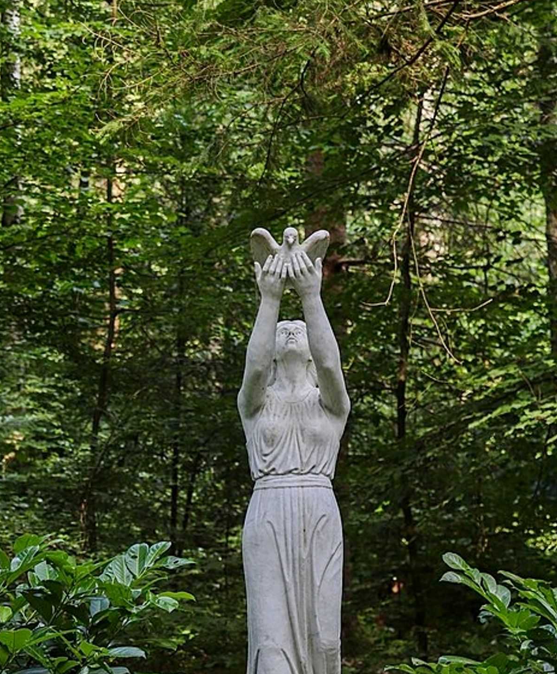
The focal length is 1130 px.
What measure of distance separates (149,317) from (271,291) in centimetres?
596

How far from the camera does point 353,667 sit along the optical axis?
898cm

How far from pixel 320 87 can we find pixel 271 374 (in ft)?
8.07

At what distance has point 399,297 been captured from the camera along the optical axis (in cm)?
916

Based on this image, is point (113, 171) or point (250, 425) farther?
point (113, 171)

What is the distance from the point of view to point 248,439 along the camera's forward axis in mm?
4868

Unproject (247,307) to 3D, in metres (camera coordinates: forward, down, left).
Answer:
(10.22, -0.26, 0.28)

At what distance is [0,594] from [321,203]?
4.80 meters

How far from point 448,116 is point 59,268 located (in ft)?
12.2

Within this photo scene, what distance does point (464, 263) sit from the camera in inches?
386

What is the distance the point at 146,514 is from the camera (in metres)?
10.0

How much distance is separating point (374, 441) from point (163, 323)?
2288 millimetres

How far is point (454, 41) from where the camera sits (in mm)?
6898

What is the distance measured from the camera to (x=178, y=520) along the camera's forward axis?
34.2 ft

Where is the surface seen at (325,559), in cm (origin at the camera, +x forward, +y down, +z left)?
(465, 92, -19)

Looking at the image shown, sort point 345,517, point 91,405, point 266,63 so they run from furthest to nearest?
point 91,405
point 345,517
point 266,63

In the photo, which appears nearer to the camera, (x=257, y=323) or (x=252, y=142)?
(x=257, y=323)

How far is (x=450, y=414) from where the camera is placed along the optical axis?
879cm

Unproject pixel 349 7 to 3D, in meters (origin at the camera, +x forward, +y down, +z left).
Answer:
(6.38, -1.84, -0.40)

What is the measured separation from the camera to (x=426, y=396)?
10.4 meters

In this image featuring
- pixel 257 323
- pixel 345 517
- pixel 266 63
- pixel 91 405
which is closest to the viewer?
pixel 257 323

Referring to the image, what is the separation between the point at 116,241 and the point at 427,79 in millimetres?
4641

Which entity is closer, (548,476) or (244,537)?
(244,537)
